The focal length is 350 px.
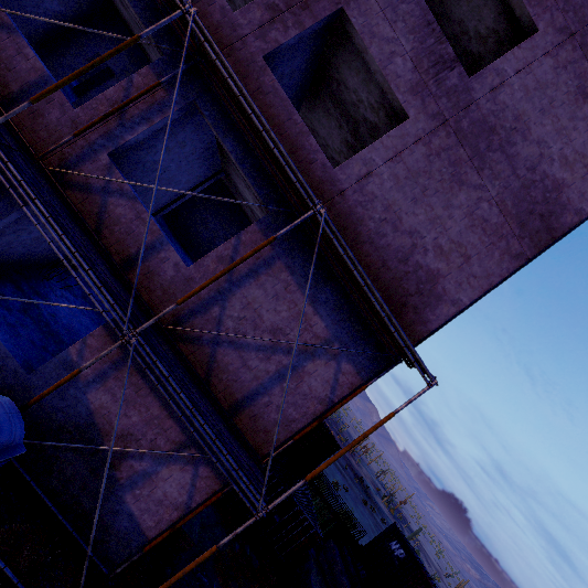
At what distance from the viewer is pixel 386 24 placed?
788 cm

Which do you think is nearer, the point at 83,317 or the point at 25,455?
the point at 25,455

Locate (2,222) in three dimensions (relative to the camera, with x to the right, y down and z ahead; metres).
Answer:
(-6.09, -1.51, 7.19)

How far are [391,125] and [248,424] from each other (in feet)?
28.7

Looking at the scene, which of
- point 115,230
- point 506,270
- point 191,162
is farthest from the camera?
point 191,162

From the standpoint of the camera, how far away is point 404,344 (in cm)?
675

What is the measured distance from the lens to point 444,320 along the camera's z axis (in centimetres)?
872

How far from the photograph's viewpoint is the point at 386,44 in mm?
7930

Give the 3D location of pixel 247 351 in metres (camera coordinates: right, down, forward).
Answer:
(-1.06, 1.29, 8.09)

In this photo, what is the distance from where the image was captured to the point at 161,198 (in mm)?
13688

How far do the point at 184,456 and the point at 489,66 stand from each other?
456 inches

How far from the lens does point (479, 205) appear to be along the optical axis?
8600 millimetres

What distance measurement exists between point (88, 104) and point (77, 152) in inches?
41.0

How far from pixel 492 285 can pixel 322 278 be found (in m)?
4.29

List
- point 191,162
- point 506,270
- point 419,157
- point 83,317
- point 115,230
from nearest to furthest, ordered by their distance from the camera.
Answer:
1. point 115,230
2. point 419,157
3. point 506,270
4. point 191,162
5. point 83,317

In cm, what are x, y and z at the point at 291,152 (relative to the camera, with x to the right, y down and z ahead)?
(-5, -320, 783)

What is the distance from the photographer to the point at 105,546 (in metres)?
8.00

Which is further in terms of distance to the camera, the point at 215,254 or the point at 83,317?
the point at 83,317

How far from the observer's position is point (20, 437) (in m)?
5.45

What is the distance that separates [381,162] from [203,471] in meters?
8.19

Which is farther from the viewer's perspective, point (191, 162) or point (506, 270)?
point (191, 162)

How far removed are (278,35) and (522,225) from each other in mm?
7343

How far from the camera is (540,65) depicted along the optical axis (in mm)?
8521
